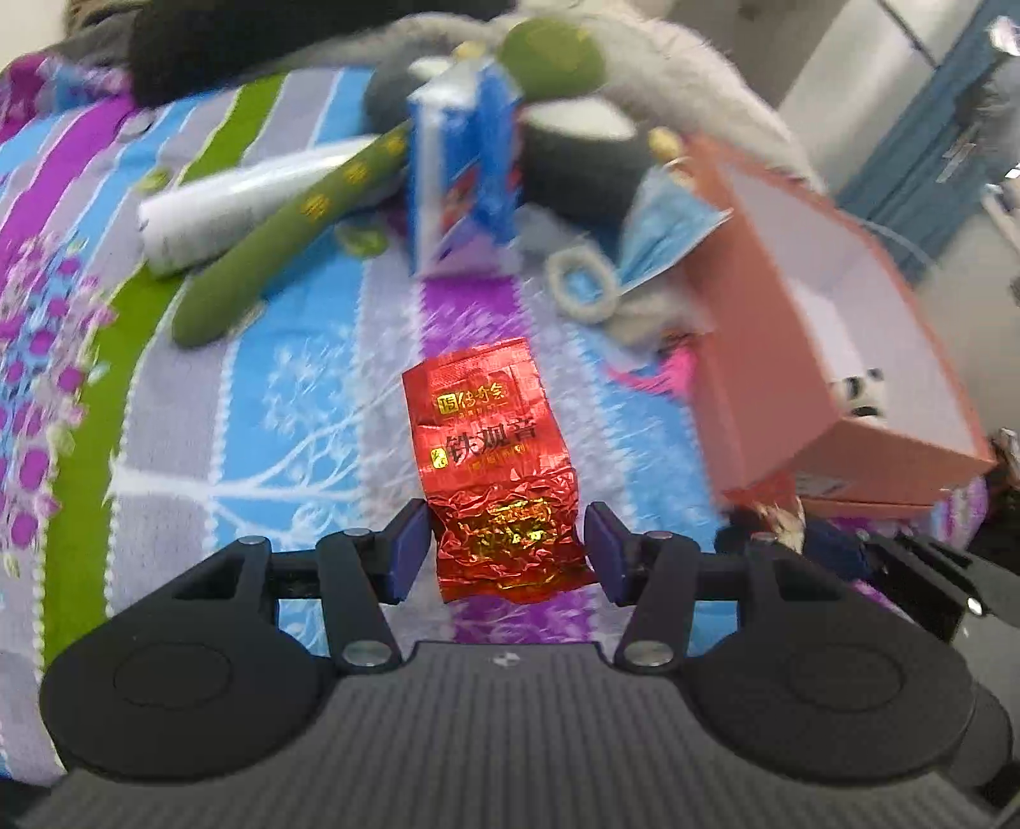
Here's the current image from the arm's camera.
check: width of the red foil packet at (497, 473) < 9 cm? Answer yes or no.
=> yes
